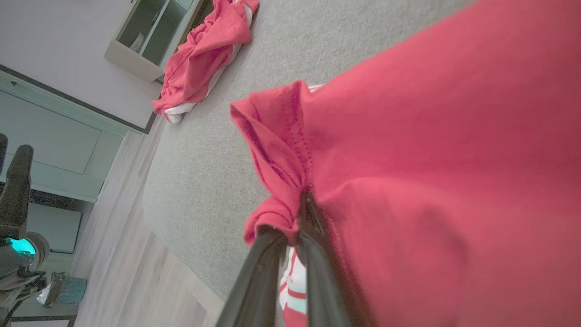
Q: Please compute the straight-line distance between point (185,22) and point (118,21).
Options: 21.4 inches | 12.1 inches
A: 21.4 inches
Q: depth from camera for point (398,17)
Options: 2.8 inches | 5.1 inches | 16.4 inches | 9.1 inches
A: 5.1 inches
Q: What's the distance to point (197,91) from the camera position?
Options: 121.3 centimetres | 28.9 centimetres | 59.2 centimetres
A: 28.9 centimetres
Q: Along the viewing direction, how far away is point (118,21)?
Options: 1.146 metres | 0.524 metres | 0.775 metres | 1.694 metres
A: 1.694 metres
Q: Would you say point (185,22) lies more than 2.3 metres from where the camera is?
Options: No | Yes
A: No
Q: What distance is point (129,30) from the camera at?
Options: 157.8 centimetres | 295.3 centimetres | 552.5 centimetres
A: 157.8 centimetres
